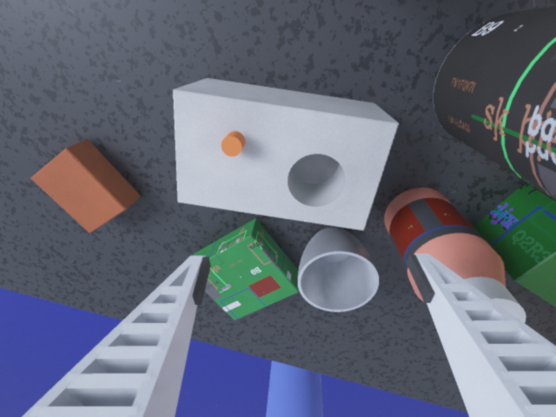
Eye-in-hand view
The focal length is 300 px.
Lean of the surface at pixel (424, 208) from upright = 0 degrees
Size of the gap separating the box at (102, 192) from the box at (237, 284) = 0.061 metres
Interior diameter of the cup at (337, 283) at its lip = 0.048 metres
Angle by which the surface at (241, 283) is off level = 0 degrees
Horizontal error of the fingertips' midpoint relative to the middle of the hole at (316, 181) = 0.014 metres
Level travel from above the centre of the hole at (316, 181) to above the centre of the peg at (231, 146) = 0.044 metres
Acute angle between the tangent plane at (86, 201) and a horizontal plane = 0 degrees
